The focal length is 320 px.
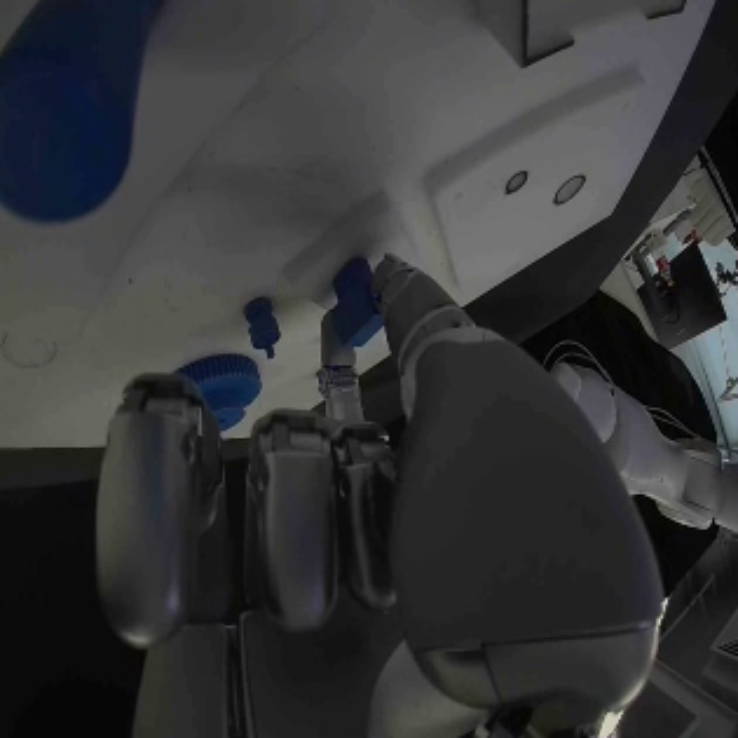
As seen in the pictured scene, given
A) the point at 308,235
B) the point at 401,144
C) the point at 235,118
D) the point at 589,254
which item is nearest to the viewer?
the point at 235,118

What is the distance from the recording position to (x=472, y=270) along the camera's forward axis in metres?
0.202

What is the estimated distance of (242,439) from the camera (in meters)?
0.313

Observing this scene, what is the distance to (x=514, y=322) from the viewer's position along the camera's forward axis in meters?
0.424

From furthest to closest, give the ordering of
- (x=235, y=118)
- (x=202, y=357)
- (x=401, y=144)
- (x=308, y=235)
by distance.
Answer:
1. (x=202, y=357)
2. (x=308, y=235)
3. (x=401, y=144)
4. (x=235, y=118)

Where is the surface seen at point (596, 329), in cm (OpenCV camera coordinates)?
(100.6, -15.6, 116.1)

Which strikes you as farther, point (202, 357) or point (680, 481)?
point (680, 481)

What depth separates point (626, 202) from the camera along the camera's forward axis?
217mm

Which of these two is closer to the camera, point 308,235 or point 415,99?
point 415,99

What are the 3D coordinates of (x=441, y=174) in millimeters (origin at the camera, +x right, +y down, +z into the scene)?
(29, -65, 118)

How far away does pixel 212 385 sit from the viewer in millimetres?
157

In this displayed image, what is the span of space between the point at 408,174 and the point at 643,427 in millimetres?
438

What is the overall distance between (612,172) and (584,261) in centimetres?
19.5

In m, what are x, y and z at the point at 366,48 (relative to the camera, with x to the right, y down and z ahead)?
(-0.002, -0.069, 0.068)

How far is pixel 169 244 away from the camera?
9.2 cm

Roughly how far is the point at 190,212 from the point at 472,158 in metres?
0.106

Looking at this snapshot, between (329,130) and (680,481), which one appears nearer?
(329,130)

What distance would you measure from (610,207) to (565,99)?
16.3 cm

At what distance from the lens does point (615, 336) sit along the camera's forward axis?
1127 mm

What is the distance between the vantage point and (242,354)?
0.174m

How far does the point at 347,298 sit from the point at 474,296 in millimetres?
156

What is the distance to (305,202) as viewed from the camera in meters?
0.107

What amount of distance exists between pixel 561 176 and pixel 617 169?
0.068 metres
